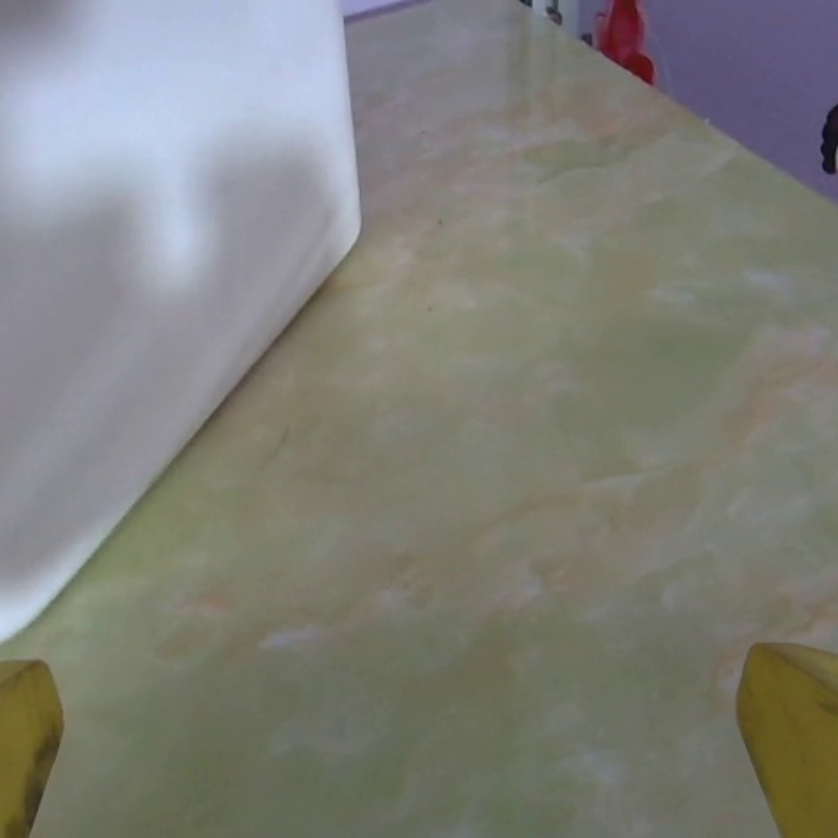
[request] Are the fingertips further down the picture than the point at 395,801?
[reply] No.
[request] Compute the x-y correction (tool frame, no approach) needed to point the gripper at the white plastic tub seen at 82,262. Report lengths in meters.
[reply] Slide 0.061 metres left and 0.044 metres up.
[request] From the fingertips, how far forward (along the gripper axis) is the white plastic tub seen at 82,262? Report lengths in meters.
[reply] 0.066 metres in the pointing direction.
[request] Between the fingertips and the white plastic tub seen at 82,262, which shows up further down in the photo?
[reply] In the photo, the fingertips appear further down.
